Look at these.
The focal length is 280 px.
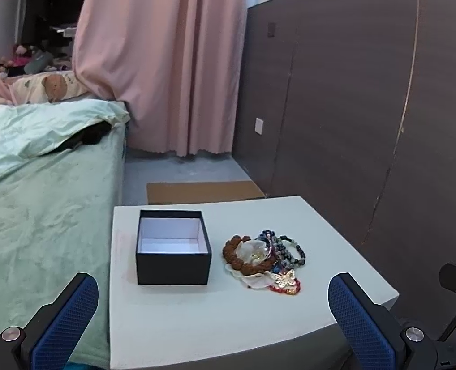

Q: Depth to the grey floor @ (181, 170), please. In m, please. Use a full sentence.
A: From where the picture was taken, the grey floor @ (181, 170) is about 1.91 m away.
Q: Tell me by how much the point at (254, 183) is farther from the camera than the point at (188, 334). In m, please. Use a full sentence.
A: The depth gap between the point at (188, 334) and the farther point at (254, 183) is 1.53 m.
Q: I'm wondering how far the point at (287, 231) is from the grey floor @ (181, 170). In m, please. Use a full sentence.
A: The segment joining the grey floor @ (181, 170) and the point at (287, 231) has a length of 1.45 m.
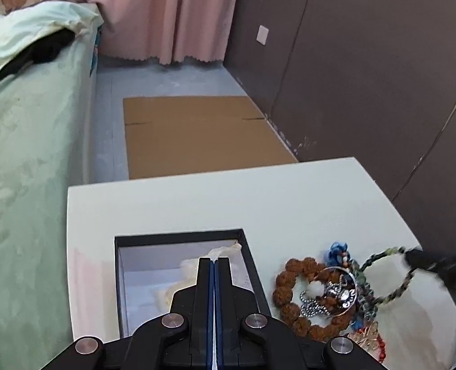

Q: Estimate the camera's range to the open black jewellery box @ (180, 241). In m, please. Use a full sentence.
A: The picture puts the open black jewellery box @ (180, 241) at a depth of 0.22 m.
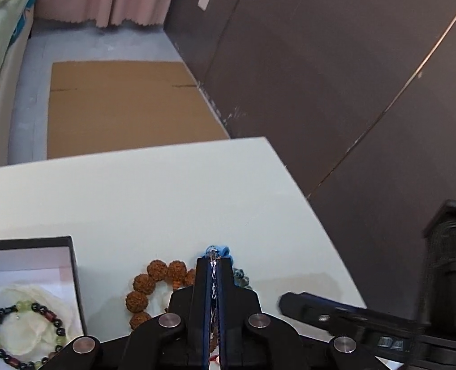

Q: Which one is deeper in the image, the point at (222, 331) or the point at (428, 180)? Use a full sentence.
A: Looking at the point at (428, 180) and the point at (222, 331), the one further back is the point at (428, 180).
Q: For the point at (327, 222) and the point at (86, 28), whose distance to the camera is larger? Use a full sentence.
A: Seen from the camera, of the point at (327, 222) and the point at (86, 28) the further one is the point at (86, 28).
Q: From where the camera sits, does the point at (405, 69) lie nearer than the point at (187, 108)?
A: Yep
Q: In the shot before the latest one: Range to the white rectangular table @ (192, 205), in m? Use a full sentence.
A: The estimated depth of the white rectangular table @ (192, 205) from the camera is 0.31 m.
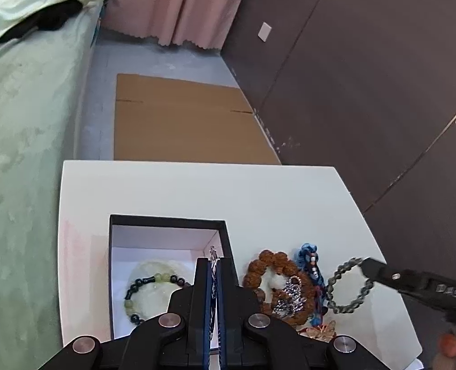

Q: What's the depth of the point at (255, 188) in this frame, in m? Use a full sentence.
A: The distance between the lens and the point at (255, 188) is 0.39 m.
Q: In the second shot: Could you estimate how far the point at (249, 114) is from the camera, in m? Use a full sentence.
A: The distance from the camera to the point at (249, 114) is 1.38 m.
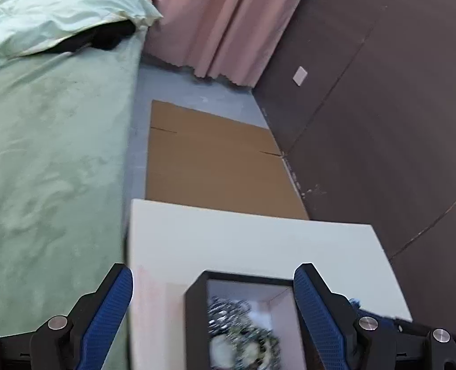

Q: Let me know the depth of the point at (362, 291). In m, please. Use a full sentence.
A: In camera coordinates, the point at (362, 291) has a depth of 0.37 m.
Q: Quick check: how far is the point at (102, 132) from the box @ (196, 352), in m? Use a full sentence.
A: The 3D distance between the point at (102, 132) and the box @ (196, 352) comes to 0.33 m.
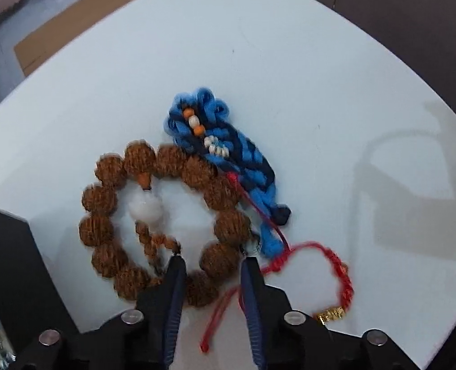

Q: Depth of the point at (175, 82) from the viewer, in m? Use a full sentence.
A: The point at (175, 82) lies at roughly 0.18 m from the camera.
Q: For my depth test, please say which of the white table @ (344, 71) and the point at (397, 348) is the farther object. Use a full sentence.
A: Measured from the camera, the farther of the white table @ (344, 71) and the point at (397, 348) is the white table @ (344, 71).
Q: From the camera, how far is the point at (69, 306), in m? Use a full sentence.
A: From where the picture was taken, the point at (69, 306) is about 0.13 m away.
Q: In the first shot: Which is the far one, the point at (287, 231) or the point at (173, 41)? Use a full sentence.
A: Measured from the camera, the farther of the point at (287, 231) and the point at (173, 41) is the point at (173, 41).
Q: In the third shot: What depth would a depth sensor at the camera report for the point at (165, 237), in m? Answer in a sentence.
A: The distance from the camera to the point at (165, 237) comes out to 0.26 m.
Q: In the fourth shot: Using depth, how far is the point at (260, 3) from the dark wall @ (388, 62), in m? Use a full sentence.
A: Taking depth into account, the point at (260, 3) and the dark wall @ (388, 62) are 0.94 m apart.
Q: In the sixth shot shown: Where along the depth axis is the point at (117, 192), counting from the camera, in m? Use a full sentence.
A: Along the camera's viewing axis, the point at (117, 192) is 0.15 m out.
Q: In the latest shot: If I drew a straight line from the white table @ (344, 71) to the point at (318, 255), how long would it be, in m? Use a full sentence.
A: In the real scene, the white table @ (344, 71) and the point at (318, 255) are separated by 0.13 m, point to point.
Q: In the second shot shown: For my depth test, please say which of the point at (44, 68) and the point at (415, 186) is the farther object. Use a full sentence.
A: Comparing how far the point at (44, 68) and the point at (415, 186) are from the camera, the farther is the point at (415, 186).
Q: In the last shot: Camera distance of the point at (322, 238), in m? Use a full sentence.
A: The camera is separated from the point at (322, 238) by 0.14 m.
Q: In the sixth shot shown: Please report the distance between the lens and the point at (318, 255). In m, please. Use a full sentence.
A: Measured from the camera, the point at (318, 255) is 0.14 m away.
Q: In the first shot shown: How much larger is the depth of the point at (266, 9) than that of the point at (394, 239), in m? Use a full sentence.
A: Relative to the camera, the point at (266, 9) is deeper than the point at (394, 239) by 0.73 m.
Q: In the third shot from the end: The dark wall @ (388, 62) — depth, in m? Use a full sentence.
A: Judging by eye, the dark wall @ (388, 62) is 0.70 m from the camera.
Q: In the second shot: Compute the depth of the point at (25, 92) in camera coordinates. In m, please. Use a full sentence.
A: Looking through the camera, the point at (25, 92) is about 0.42 m away.
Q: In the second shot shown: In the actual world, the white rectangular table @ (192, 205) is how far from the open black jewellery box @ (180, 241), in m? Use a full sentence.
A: The distance from the white rectangular table @ (192, 205) to the open black jewellery box @ (180, 241) is 0.10 m.
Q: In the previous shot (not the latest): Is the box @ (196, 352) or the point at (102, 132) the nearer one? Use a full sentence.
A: Of the box @ (196, 352) and the point at (102, 132), the shallower in depth is the box @ (196, 352).
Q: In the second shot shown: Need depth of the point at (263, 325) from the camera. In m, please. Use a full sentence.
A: The range from the camera to the point at (263, 325) is 0.07 m.
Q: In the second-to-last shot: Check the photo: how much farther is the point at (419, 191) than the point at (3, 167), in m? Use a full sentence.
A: Along the viewing axis, the point at (419, 191) lies beyond the point at (3, 167) by 0.46 m.
